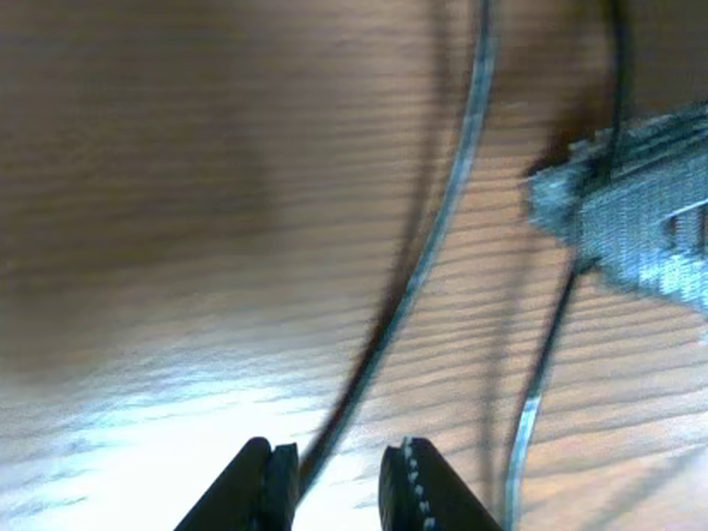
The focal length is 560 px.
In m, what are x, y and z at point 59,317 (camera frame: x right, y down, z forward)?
(-0.069, 0.012, 0.127)

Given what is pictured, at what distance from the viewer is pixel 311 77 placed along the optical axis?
14.6cm

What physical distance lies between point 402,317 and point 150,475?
0.258 feet

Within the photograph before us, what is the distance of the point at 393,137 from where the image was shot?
0.156m

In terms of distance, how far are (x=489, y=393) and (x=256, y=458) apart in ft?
0.351

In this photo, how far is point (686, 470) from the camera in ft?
0.678

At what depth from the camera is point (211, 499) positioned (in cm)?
7.0

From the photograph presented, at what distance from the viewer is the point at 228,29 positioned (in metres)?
0.138

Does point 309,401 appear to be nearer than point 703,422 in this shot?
Yes

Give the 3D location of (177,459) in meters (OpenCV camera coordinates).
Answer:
(-0.045, 0.050, 0.139)

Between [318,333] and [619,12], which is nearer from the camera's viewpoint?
[318,333]

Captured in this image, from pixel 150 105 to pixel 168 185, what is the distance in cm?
1.9

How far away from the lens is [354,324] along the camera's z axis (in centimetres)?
15.5

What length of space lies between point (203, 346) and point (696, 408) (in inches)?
7.13

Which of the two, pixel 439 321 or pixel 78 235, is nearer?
pixel 78 235

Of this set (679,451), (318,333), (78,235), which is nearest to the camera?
(78,235)

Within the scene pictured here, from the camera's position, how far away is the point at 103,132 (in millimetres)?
129

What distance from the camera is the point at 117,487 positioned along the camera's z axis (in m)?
0.134

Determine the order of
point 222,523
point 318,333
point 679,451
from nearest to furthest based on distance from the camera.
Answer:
point 222,523 → point 318,333 → point 679,451

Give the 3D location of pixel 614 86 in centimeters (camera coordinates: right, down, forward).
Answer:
(8.5, -5.8, 18.4)

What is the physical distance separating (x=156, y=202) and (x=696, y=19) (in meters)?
0.191

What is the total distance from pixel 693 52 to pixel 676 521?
0.170 m

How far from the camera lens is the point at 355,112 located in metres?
0.151
